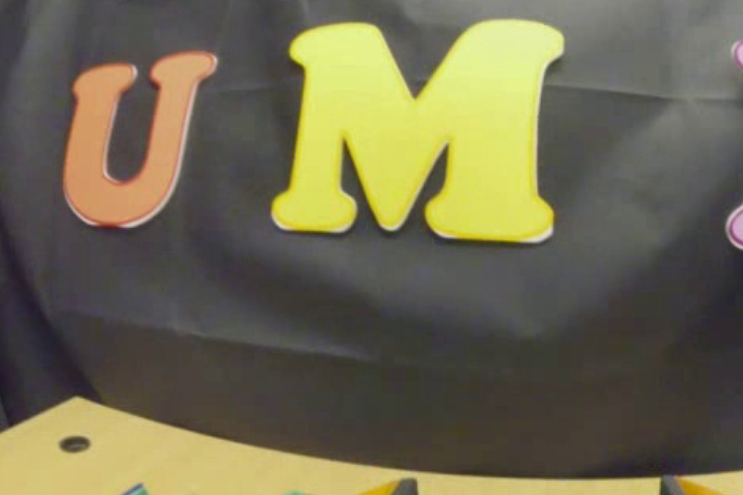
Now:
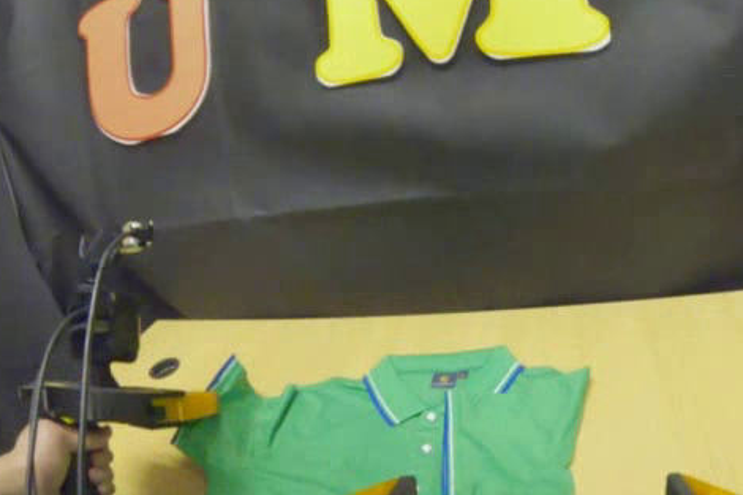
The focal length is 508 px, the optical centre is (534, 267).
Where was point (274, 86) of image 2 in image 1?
[232, 211]
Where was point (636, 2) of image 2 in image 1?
[583, 194]
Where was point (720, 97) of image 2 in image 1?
[648, 295]
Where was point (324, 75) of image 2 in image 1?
[279, 215]
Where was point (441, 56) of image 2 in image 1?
[391, 223]
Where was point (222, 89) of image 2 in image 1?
[184, 198]
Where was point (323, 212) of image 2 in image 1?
[251, 348]
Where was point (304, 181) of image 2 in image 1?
[240, 313]
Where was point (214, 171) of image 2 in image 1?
[160, 279]
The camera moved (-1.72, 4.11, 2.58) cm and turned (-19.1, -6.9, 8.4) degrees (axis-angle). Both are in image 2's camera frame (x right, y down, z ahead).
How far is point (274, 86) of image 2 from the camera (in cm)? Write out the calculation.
Match in image 1: (232, 211)
Lens distortion: too large to triangulate
Depth ≈ 53.0 cm
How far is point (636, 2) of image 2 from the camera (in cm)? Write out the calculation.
Match in image 1: (583, 194)
Lens distortion: too large to triangulate
Depth ≈ 48.4 cm
